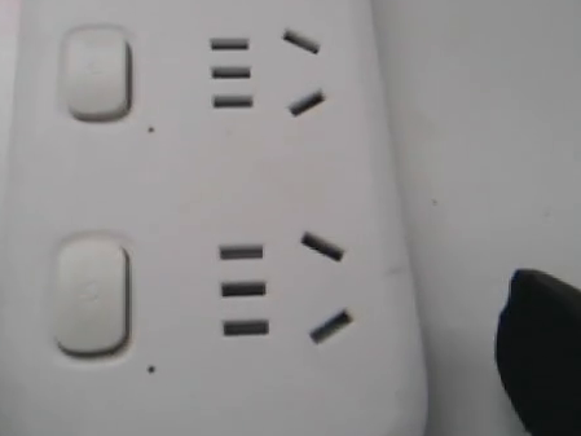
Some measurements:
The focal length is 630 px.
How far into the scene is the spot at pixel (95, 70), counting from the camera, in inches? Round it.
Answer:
4 inches
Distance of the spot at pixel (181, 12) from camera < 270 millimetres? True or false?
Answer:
true
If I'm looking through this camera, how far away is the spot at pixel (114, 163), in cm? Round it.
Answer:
11 centimetres
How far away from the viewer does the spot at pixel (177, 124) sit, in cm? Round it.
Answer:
11 centimetres
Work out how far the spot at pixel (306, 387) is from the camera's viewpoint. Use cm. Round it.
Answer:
10 centimetres
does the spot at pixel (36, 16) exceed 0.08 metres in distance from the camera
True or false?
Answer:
true
